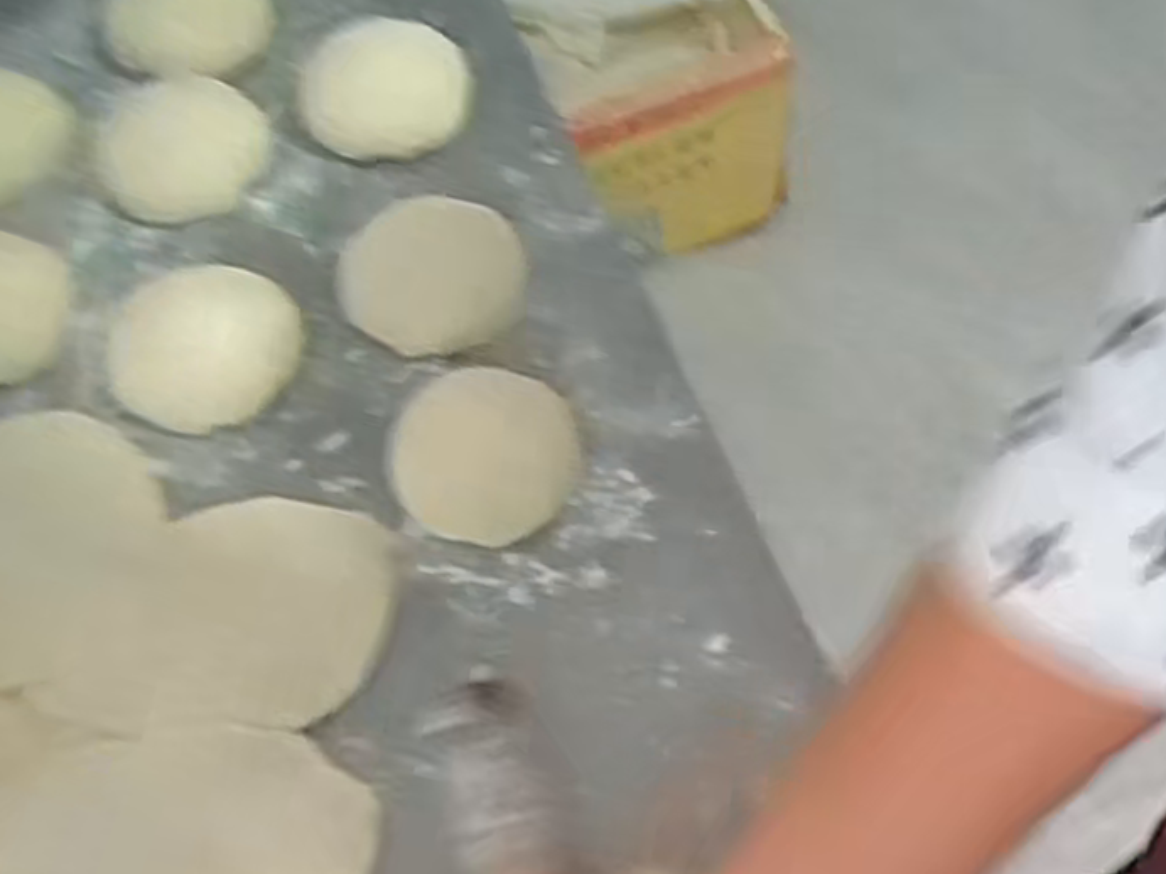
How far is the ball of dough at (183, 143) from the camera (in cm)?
53.5
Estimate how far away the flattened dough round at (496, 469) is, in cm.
46.2
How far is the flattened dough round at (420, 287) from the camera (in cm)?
50.7
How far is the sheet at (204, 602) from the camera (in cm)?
43.0
